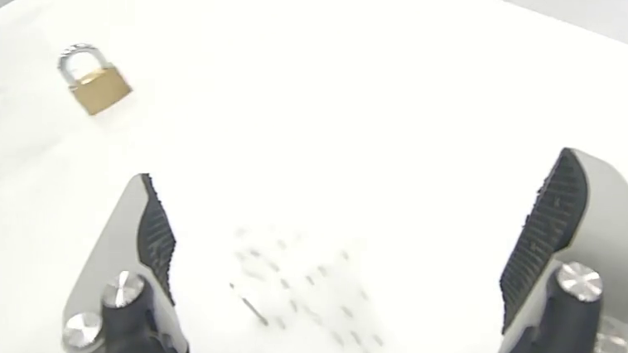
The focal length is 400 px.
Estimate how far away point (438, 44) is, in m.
0.37
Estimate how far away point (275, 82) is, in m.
0.36
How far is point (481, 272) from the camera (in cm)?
23.9
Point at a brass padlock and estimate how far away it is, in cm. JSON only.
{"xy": [101, 88], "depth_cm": 35.8}
